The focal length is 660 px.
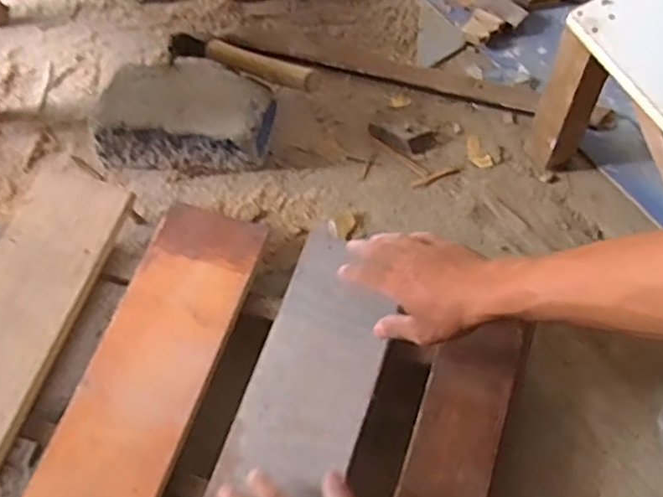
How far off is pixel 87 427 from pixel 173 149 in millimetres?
323

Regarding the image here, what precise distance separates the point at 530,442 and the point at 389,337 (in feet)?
0.559

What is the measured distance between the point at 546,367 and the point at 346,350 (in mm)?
201

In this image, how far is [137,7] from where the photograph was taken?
93.0 cm

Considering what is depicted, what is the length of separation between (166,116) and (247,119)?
98 mm

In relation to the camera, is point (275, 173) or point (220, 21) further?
point (220, 21)

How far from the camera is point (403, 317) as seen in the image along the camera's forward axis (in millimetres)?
597

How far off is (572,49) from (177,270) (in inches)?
17.56

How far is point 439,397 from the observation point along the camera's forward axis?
61.3cm

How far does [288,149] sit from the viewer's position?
2.668ft

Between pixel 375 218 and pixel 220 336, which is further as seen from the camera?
pixel 375 218

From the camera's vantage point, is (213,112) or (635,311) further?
(213,112)

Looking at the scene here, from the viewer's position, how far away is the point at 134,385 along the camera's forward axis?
640mm

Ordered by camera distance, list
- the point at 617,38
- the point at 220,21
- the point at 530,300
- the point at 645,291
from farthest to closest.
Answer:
the point at 220,21 → the point at 617,38 → the point at 530,300 → the point at 645,291

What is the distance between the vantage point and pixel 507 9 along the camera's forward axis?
32.70 inches

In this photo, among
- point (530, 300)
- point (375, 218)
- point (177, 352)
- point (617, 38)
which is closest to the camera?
point (530, 300)

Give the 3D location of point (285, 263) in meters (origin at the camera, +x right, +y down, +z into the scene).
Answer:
(-0.051, 0.016, 0.747)

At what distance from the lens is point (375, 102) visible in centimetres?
82.9

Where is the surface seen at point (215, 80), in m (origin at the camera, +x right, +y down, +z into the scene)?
(-0.139, -0.203, 0.788)

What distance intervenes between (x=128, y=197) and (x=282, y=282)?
19.1 centimetres

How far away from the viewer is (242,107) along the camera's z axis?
755 millimetres

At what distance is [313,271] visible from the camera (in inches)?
26.39

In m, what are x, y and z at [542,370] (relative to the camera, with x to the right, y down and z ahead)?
(0.209, 0.120, 0.661)
